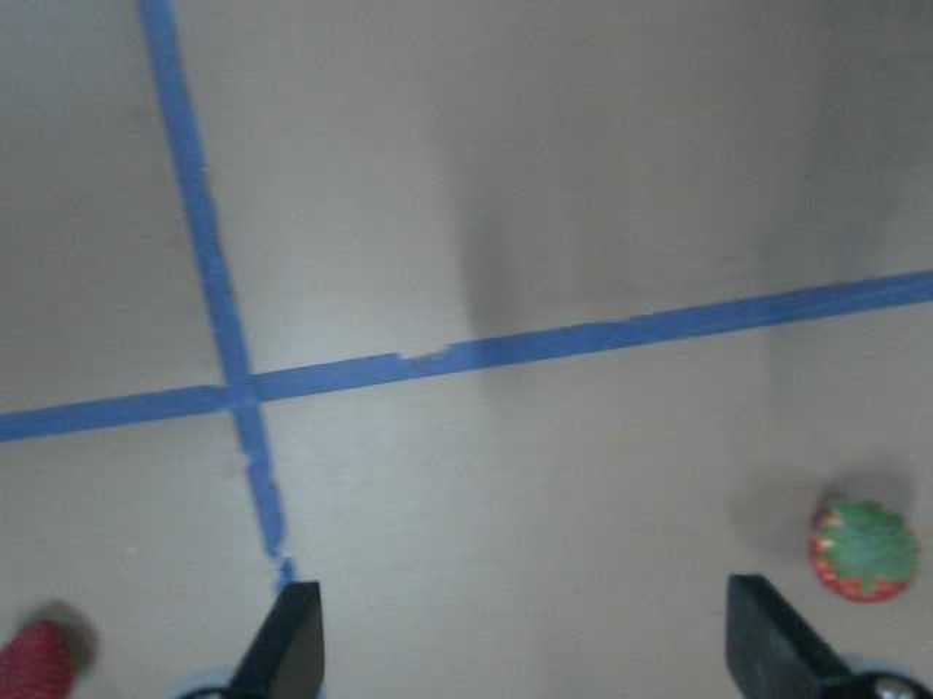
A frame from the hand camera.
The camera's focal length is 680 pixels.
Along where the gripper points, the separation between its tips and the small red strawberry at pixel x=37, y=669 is 0.066 meters.
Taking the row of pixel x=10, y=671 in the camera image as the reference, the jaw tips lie above it.
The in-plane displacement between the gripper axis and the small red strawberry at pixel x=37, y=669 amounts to 0.163 meters left and 0.060 meters down.
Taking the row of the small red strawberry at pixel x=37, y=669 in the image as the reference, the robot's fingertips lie above it.
